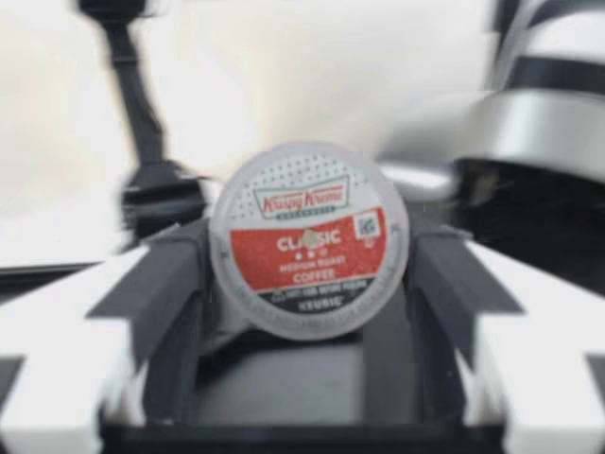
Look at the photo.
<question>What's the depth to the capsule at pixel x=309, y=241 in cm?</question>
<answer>Somewhere near 11.2 cm.</answer>
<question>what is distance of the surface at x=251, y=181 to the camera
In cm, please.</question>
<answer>11.2 cm.</answer>
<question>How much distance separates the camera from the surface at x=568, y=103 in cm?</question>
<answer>About 26.9 cm.</answer>
